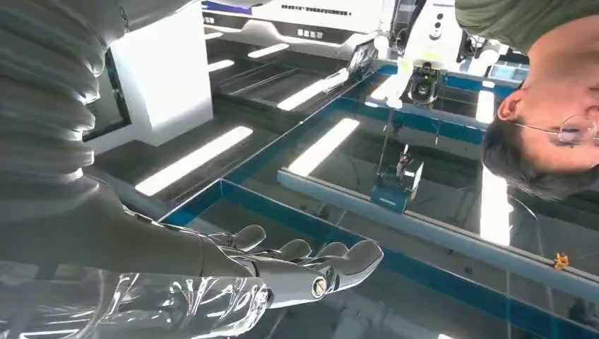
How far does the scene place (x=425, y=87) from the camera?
2.09m

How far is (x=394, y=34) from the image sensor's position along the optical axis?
2.08 meters

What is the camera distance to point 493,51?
181.8cm

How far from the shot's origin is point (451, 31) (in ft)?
5.90

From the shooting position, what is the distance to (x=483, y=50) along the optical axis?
1833mm
